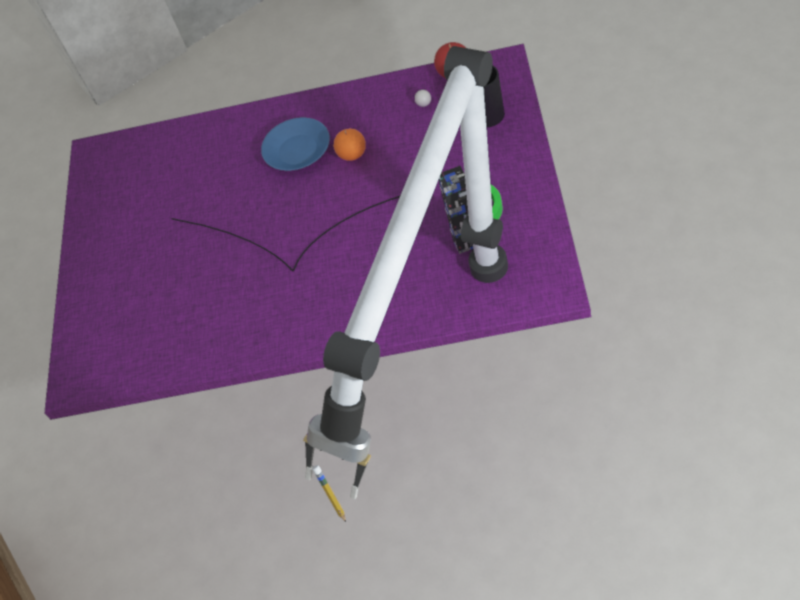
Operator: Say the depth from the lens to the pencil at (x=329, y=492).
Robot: 5.2 feet.
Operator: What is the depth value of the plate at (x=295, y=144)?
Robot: 7.3 feet.
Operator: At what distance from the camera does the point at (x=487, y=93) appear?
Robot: 6.9 feet.
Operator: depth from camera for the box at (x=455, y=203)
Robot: 6.2 feet.
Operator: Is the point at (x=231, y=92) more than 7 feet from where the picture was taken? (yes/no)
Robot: Yes.
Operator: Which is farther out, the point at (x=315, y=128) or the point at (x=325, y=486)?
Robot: The point at (x=315, y=128).
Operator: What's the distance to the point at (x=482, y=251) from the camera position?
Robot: 6.2 feet.
